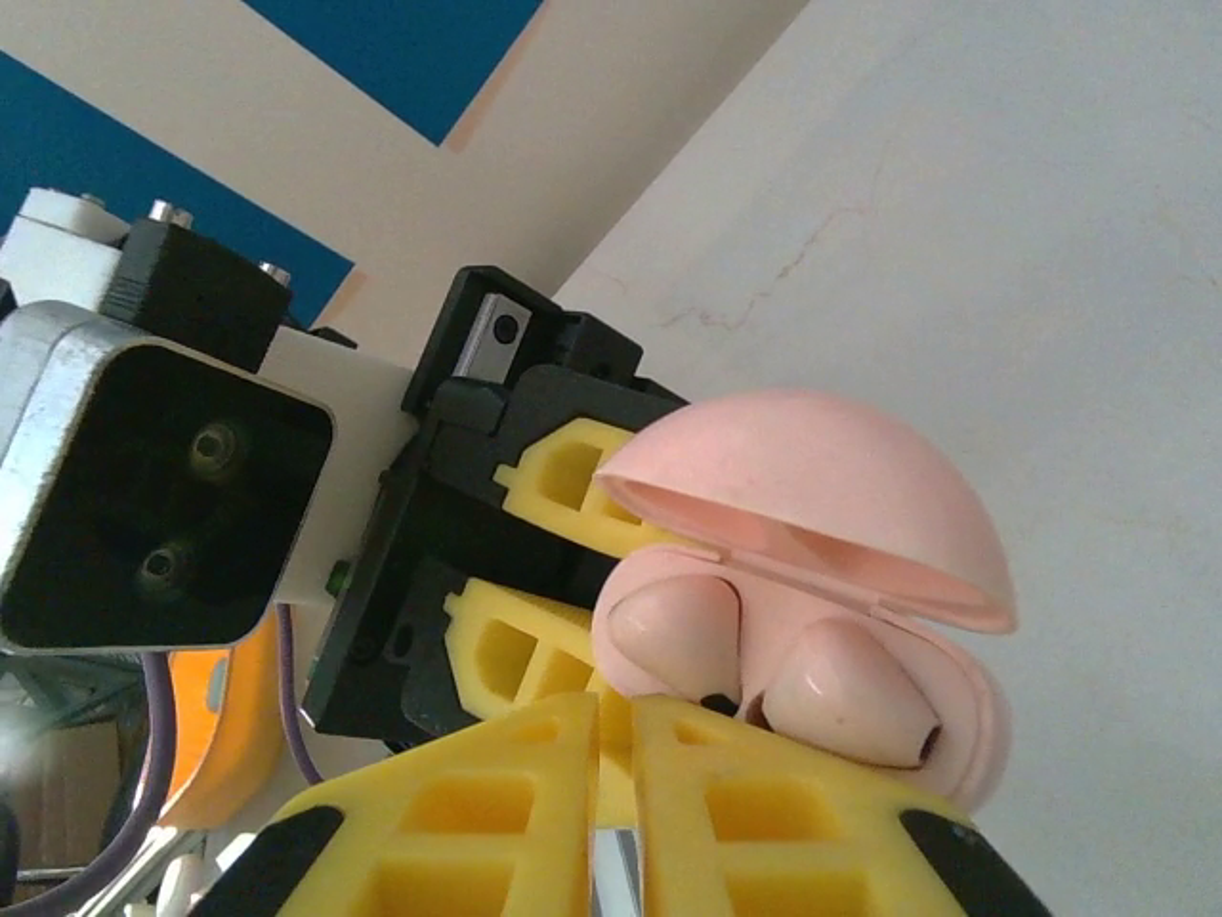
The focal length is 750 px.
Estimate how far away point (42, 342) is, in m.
0.09
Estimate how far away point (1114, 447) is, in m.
0.26
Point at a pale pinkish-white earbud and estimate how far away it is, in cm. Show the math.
Position in the image: (842, 696)
Edges: (782, 664), (939, 727)
Apparent span = √((939 - 782)² + (727 - 664)²) = 169 px
Physical span ≈ 1.6 cm
Depth = focal length × physical span / apparent span = 750 × 1.6 / 169 = 7.1 cm
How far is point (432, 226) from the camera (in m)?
0.63
